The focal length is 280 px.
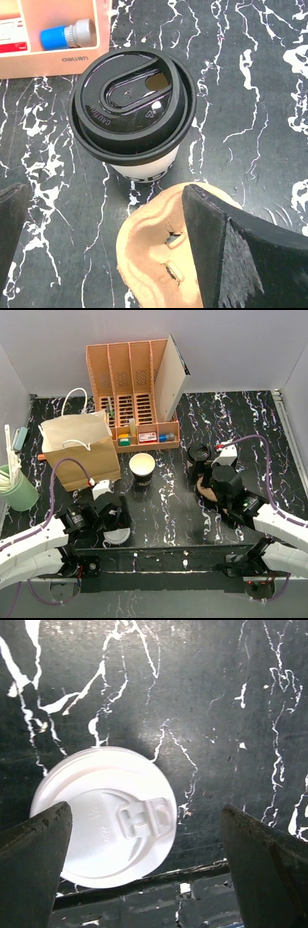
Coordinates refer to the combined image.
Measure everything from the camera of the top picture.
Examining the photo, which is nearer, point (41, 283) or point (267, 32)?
point (41, 283)

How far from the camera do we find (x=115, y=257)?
261 millimetres

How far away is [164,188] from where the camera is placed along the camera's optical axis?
0.925ft

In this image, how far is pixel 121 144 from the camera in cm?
17.3

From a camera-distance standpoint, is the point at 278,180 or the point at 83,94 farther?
the point at 278,180

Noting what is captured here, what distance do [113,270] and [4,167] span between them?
16.9 cm

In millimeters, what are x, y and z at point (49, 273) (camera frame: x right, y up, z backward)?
(-101, -116, -258)

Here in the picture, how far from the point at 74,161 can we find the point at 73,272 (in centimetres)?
11.3

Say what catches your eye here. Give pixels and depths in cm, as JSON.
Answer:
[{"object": "takeout coffee", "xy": [134, 125], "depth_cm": 17.2}, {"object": "glossy black round lid", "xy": [128, 96], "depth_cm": 18.0}]

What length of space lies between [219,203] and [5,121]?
29.5 centimetres

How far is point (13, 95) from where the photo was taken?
332mm

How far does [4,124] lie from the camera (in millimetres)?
318

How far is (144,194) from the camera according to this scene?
280mm

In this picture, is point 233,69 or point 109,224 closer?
point 109,224

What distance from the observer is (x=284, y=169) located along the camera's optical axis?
283 millimetres

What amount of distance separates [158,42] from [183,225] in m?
0.22

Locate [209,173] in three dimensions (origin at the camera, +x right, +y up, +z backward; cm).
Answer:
(5.4, -1.9, -28.5)

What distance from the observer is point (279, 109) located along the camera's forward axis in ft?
1.00
